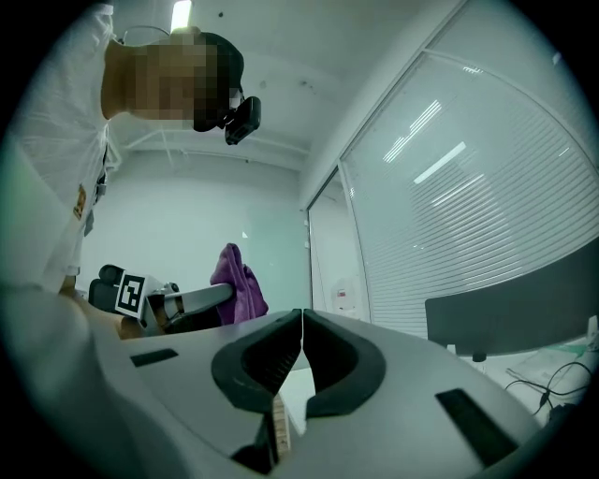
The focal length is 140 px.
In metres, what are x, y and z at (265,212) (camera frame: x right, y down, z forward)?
(-0.513, -0.381, 1.952)

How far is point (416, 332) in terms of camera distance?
490 millimetres

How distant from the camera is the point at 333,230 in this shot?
6.690 feet

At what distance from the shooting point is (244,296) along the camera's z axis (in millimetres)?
184

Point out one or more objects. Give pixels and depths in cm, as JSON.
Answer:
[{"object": "cloth", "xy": [236, 278], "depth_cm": 18.9}]

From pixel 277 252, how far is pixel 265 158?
5.609ft

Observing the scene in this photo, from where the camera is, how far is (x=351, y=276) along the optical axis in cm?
184.2

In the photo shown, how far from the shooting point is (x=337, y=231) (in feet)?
6.58

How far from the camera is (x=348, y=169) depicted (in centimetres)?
120.1

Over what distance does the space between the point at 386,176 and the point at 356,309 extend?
1.64 meters

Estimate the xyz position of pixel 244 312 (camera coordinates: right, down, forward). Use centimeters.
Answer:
(-7.5, 9.6, 16.9)

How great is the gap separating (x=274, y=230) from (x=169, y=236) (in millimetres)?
1403

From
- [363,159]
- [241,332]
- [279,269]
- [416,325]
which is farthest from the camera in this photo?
[279,269]

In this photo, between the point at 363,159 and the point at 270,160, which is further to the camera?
the point at 270,160

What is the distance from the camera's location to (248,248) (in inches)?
66.87

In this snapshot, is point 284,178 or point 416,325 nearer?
point 416,325

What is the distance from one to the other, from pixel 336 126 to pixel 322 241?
1.57 m

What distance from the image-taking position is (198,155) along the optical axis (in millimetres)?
1985
